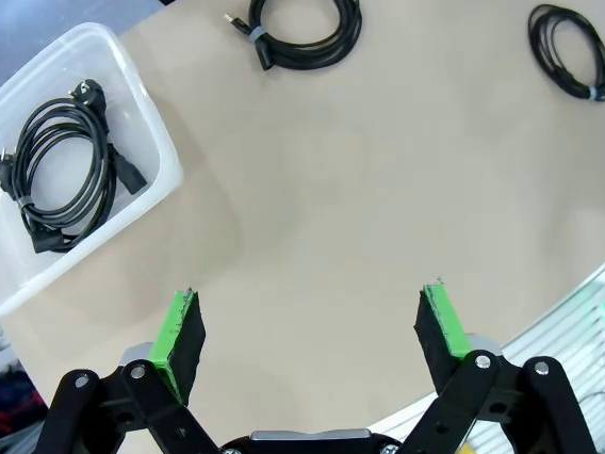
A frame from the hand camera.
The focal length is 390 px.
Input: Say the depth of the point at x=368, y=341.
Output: Somewhere near 44.6 cm.
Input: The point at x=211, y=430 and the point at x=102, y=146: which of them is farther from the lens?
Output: Farther: the point at x=211, y=430
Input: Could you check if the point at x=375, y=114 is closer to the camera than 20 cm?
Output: No
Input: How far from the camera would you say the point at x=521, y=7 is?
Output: Estimated at 42.4 cm.
